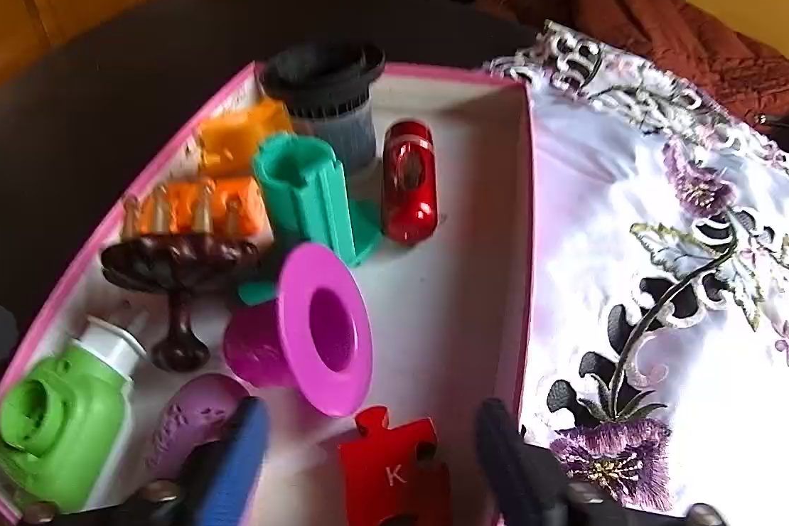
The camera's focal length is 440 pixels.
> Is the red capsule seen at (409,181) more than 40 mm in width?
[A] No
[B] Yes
[A] No
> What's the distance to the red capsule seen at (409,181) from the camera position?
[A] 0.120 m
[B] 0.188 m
[B] 0.188 m
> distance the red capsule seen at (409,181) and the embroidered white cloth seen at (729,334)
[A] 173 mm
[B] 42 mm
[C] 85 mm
[A] 173 mm
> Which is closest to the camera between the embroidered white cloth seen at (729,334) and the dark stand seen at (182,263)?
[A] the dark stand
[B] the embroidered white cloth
[A] the dark stand
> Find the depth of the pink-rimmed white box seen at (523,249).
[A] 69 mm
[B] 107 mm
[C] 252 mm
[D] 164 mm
[D] 164 mm
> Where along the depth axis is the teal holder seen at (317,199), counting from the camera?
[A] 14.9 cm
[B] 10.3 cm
[A] 14.9 cm
